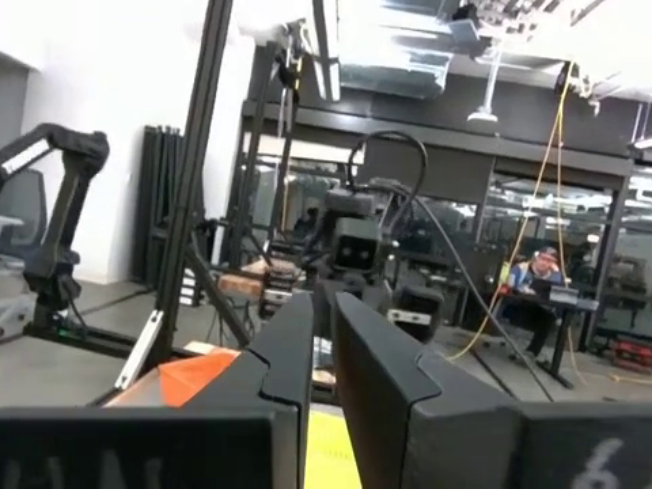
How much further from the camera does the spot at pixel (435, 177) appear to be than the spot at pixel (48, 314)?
3.7m

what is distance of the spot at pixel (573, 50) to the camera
3.7m

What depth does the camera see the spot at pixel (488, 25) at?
3.3m

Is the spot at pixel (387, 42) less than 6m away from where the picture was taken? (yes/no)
yes

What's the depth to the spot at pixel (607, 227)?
4.5m

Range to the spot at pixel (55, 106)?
3.9m

